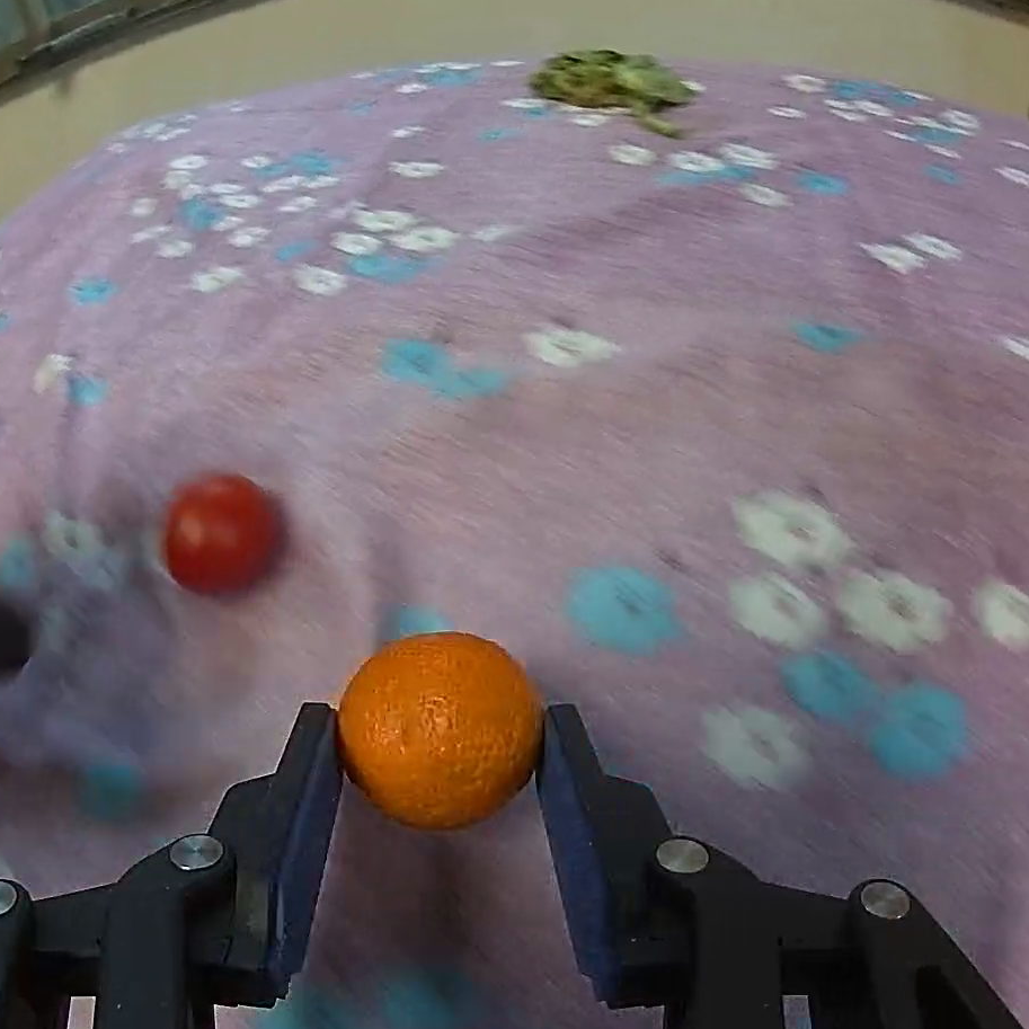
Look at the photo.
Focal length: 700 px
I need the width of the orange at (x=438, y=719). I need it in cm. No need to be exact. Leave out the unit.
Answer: 3
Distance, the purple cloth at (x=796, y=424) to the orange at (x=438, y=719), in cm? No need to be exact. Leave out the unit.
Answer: 14
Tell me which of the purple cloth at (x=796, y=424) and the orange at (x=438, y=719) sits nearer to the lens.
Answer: orange
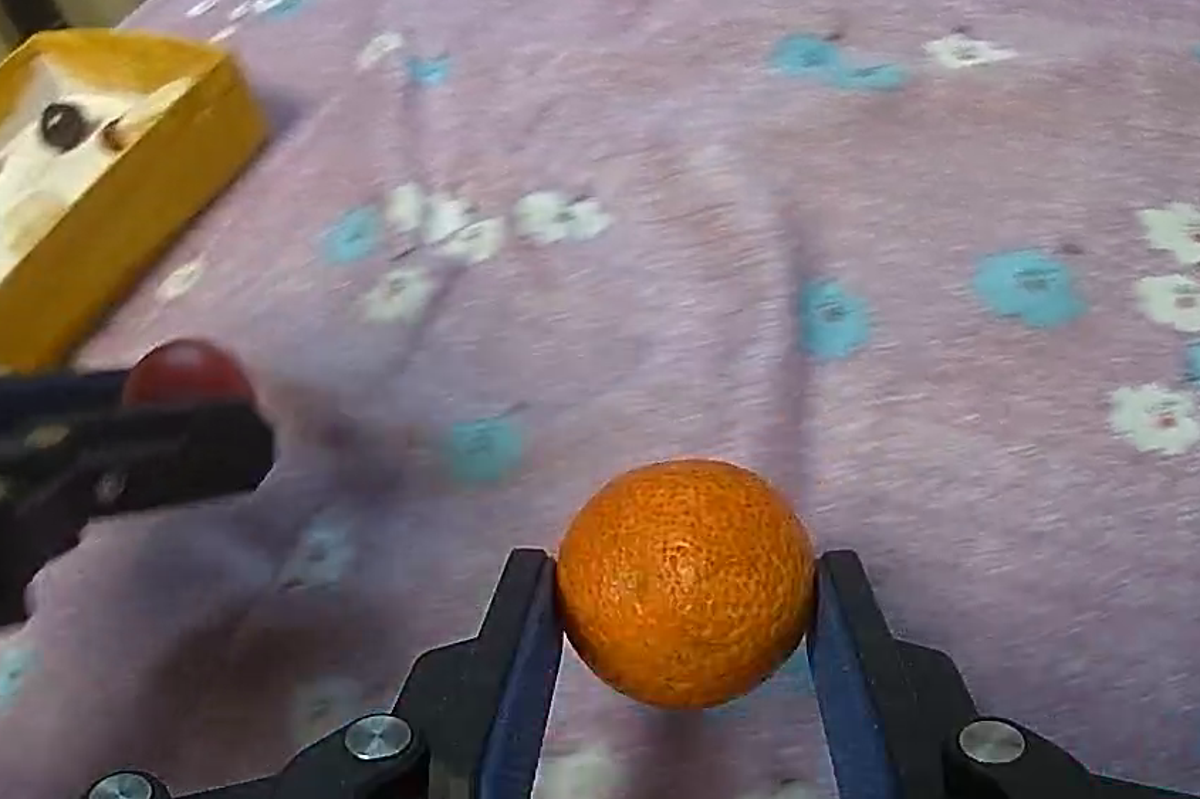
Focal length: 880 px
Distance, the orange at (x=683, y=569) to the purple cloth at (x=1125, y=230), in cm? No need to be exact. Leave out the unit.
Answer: 15
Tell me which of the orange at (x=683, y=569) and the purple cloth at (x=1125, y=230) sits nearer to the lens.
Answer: orange
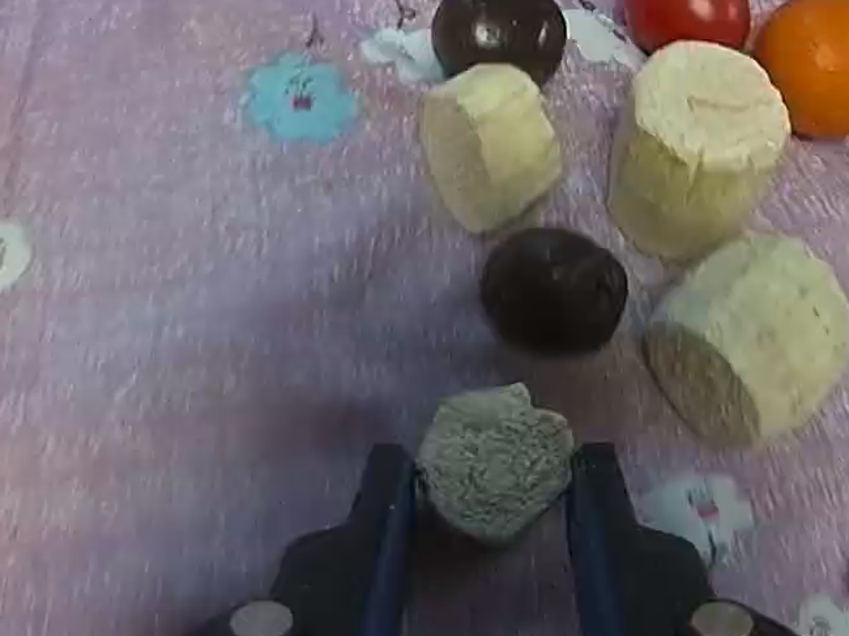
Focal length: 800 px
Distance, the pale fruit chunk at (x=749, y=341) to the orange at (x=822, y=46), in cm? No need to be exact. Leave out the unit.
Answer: 8
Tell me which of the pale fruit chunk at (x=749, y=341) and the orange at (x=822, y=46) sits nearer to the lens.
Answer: pale fruit chunk
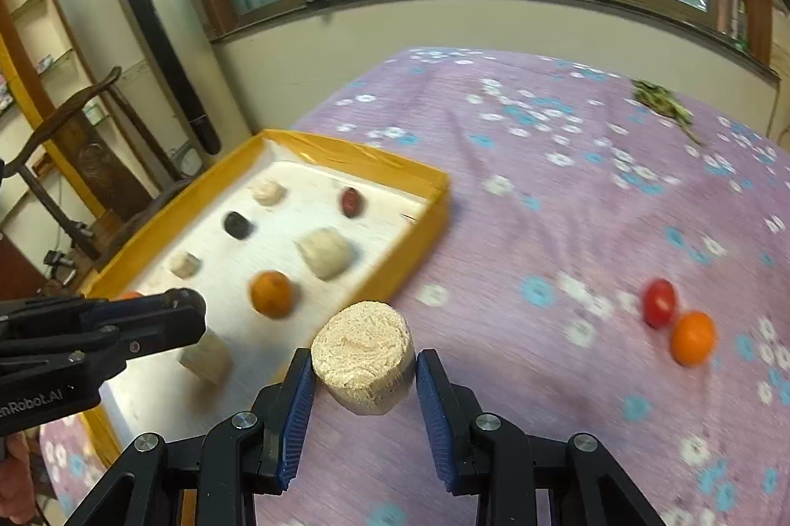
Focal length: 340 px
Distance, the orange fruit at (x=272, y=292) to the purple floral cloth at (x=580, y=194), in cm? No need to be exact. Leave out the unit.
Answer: 26
